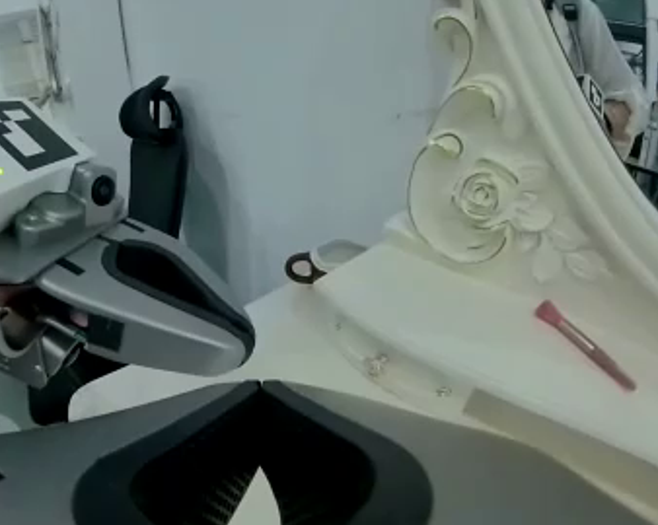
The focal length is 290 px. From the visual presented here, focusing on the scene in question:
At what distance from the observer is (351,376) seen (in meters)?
0.32

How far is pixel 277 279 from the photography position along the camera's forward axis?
662 mm

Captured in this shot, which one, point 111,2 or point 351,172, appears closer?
point 351,172

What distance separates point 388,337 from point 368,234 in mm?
215

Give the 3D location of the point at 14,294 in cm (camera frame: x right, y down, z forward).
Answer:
(-15.4, 2.0, 9.6)

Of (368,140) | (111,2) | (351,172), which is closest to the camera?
(368,140)

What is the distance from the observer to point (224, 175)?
0.65 metres

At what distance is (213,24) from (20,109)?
573 millimetres

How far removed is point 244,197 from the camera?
63.1 cm

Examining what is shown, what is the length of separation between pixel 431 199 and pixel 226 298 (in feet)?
0.83

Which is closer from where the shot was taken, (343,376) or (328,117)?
(343,376)

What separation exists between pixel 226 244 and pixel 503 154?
68.5 cm

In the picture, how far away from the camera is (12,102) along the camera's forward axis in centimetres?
8.9

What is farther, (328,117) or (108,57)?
(108,57)

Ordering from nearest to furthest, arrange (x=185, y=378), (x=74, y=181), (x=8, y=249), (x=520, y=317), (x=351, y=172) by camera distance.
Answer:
(x=8, y=249), (x=74, y=181), (x=520, y=317), (x=185, y=378), (x=351, y=172)

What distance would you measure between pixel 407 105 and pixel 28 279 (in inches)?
15.06

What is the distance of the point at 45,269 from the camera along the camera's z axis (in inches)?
3.58

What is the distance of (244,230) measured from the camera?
68.3 centimetres

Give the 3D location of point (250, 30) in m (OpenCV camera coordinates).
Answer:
(-0.126, -0.419, 0.421)

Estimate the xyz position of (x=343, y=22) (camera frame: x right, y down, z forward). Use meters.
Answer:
(0.032, -0.313, 0.319)

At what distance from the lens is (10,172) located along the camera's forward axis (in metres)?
0.08

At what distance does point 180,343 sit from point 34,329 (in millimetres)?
91

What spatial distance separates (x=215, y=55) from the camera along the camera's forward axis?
1.671 feet
